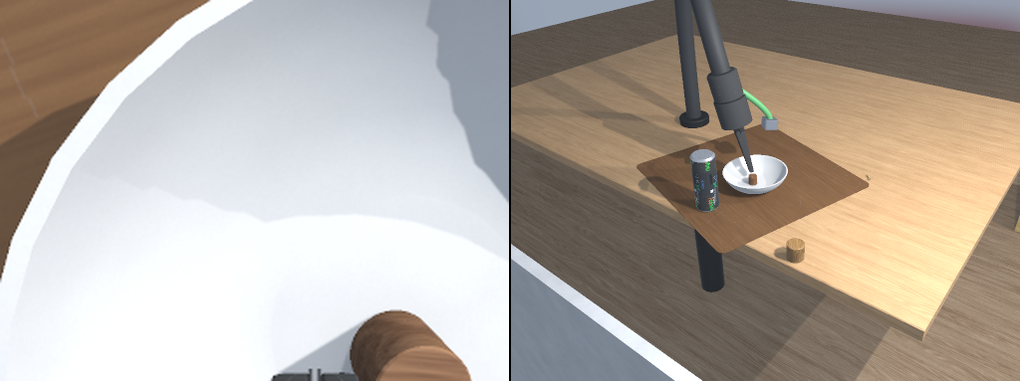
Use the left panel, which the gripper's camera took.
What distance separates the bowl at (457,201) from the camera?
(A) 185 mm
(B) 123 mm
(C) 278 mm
(B)
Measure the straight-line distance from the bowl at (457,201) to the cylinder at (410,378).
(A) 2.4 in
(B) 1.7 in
(B)
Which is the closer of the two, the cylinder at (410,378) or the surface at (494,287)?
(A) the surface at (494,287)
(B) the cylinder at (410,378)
(B)
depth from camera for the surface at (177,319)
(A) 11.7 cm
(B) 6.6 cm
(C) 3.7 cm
(A)
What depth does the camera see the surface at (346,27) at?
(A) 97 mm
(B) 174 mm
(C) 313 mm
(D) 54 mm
(A)
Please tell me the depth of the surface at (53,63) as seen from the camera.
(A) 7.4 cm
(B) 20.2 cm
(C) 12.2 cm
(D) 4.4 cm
(C)
